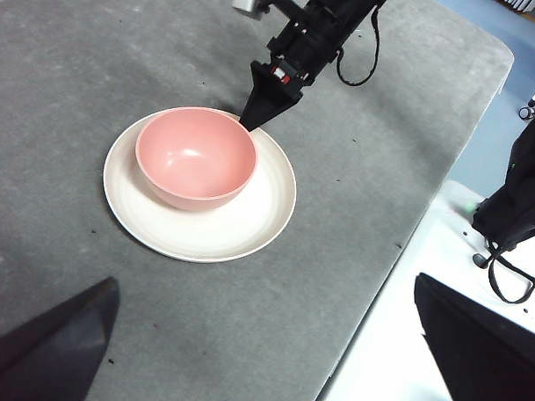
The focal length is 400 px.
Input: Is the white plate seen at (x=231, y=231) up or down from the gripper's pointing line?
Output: down
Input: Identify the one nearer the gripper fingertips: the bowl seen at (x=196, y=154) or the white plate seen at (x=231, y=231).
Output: white plate
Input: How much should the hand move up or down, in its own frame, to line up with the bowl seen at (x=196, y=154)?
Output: down by 5.1 cm
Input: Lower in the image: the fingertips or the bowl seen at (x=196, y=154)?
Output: the fingertips
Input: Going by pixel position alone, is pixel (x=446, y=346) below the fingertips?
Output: yes
